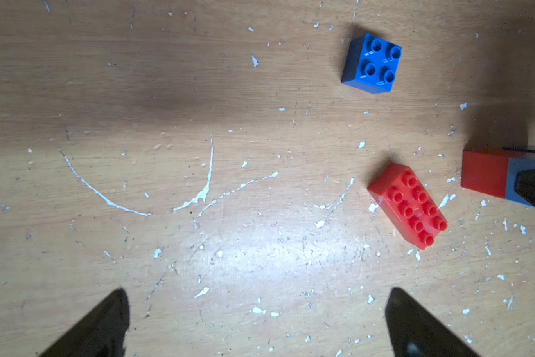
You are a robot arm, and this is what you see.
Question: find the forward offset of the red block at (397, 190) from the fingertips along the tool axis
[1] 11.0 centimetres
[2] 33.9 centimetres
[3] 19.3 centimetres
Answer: 1

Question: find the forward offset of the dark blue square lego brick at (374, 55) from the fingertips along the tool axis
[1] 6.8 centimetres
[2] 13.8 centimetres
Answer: 2

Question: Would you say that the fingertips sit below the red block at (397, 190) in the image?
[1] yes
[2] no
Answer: 1

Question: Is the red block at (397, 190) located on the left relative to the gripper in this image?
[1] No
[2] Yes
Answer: 1

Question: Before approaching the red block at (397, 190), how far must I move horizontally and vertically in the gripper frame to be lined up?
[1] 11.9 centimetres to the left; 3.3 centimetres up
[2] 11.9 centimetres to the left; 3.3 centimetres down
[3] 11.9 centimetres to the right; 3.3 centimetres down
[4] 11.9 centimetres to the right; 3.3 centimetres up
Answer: 3

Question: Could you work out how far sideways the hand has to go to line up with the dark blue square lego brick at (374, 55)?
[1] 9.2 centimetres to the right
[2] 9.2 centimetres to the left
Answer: 1

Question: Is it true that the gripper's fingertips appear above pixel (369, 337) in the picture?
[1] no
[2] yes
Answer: 2

